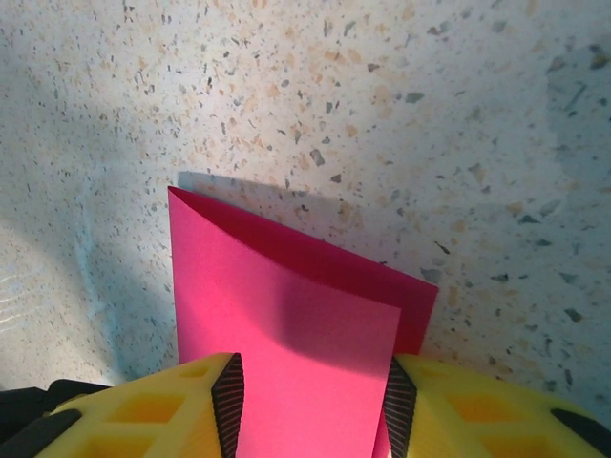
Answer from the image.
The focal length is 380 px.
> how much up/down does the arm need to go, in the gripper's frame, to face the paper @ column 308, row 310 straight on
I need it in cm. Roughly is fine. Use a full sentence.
In the tool frame, the paper @ column 308, row 310's up/down displacement from the approach line is 1 centimeter up.
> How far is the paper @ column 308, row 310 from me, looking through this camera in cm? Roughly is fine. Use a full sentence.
From the look of it, the paper @ column 308, row 310 is 10 centimeters from the camera.
